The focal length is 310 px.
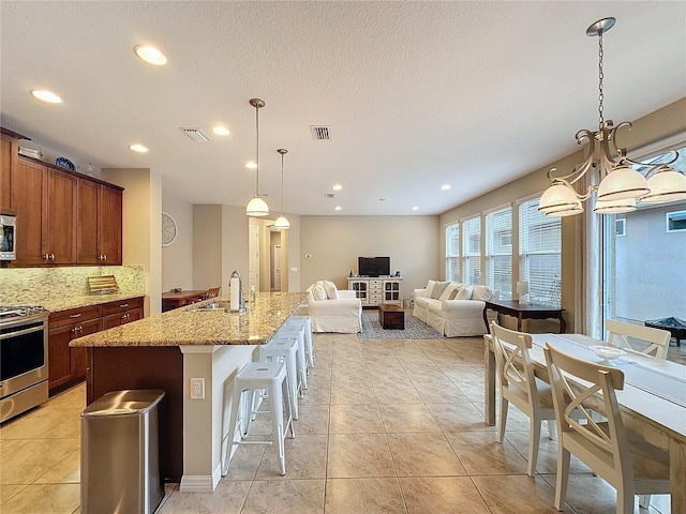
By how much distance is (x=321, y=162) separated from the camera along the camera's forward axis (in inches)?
163

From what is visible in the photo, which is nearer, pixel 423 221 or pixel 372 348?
pixel 372 348

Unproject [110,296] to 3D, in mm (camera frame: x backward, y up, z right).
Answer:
(-4082, -521, -3093)

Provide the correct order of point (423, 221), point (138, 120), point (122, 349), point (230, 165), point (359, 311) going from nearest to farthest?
point (122, 349)
point (138, 120)
point (230, 165)
point (359, 311)
point (423, 221)

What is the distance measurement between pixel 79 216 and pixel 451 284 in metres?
6.64

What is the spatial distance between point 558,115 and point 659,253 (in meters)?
1.66

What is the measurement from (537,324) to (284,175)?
4404 millimetres

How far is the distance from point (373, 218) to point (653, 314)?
22.5ft

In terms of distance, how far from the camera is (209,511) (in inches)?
68.9

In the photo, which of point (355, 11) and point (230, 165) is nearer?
point (355, 11)

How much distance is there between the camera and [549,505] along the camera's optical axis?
1.78 meters

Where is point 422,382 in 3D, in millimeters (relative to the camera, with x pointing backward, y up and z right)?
(-3602, -1481, 939)

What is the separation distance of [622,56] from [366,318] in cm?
626

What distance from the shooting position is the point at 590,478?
79.0 inches

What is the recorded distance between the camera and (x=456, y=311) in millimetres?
5684

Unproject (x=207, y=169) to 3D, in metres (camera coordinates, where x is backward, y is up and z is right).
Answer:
(-4.51, 1.29, -2.00)

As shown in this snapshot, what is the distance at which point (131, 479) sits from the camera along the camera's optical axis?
5.41ft

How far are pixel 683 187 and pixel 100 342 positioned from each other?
3.45m

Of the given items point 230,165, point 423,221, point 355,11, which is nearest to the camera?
point 355,11

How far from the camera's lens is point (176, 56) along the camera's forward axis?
1.97 m

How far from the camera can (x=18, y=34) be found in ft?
5.90

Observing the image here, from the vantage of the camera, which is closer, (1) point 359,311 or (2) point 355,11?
(2) point 355,11

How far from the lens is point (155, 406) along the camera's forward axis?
1.77m
